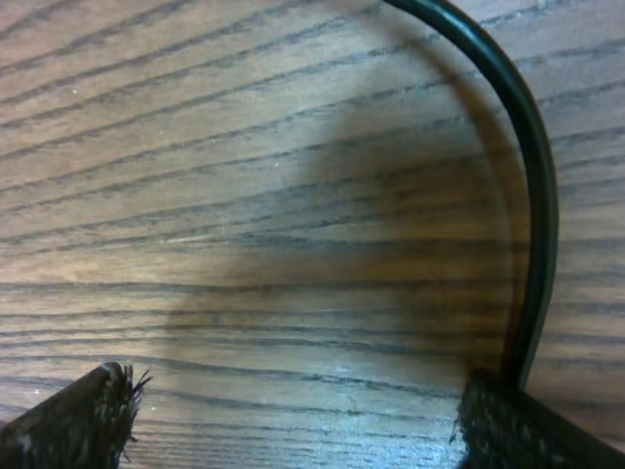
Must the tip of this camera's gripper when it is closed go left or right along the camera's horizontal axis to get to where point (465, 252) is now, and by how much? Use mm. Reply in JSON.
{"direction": "right", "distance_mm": 36}

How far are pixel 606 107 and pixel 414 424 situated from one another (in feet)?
0.267

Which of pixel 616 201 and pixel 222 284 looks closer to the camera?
pixel 616 201

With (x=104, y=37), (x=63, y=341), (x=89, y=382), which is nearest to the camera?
(x=89, y=382)

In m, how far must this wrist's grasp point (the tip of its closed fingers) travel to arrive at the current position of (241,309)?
0.026

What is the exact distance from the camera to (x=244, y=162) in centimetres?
10.2

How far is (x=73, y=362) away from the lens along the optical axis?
0.408 ft

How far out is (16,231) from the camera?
0.395ft

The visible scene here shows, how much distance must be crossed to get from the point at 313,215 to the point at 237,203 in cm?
1.9

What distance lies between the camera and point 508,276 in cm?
9.3

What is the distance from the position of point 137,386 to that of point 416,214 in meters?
0.092

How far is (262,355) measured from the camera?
4.33 inches

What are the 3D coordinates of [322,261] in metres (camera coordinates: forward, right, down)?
(0.102, 0.002, 0.006)

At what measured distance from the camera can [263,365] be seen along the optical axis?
0.110m

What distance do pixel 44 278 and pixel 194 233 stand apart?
0.051m

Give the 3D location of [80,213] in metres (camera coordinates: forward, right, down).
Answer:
(0.114, -0.064, -0.006)

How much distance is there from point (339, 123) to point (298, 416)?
2.96 inches

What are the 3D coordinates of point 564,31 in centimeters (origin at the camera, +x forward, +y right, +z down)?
(8.3, 4.9, -4.0)

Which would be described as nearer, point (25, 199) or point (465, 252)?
point (465, 252)

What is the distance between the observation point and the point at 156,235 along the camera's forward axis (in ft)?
0.362

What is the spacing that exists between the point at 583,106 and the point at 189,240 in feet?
0.306

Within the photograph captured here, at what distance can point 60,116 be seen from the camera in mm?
110

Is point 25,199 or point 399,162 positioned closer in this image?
point 399,162

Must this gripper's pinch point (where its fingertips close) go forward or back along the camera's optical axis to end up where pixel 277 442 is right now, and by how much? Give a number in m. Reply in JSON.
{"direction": "forward", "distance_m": 0.019}

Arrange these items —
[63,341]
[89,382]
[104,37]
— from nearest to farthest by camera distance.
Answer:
[89,382] → [104,37] → [63,341]

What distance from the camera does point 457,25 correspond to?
85 mm

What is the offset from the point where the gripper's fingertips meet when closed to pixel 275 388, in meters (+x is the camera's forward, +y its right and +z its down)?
(0.016, -0.008, 0.006)
